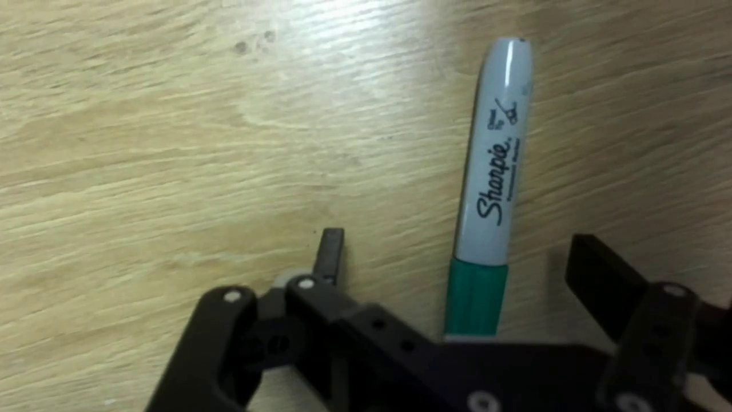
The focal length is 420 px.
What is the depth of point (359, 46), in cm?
16.4
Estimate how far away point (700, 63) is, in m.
0.171
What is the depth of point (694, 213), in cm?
18.3
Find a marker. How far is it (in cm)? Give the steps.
Position in the image: (493, 171)
Edges: (462, 185), (515, 191)
Size in the image = sqrt((515 - 462)^2 + (191 - 185)^2) = 53 px
True size ≈ 2.0 cm
Distance = focal length * true size / size in the image = 420 * 2.0 / 53 = 15.8 cm
